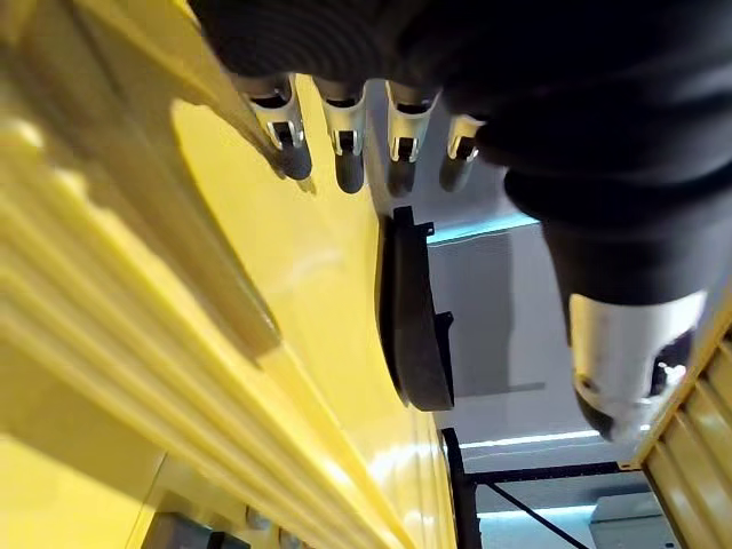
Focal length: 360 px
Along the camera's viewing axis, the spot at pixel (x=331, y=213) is 189 millimetres out.
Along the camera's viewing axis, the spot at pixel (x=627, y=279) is 61 millimetres out.
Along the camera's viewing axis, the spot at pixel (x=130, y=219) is 61 millimetres out.
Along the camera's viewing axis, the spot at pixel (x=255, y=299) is 89 millimetres out.
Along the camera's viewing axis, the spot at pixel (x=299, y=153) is 130 millimetres out.
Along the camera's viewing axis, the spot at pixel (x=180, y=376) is 68 millimetres out.
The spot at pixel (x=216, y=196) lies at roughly 90 millimetres from the camera.
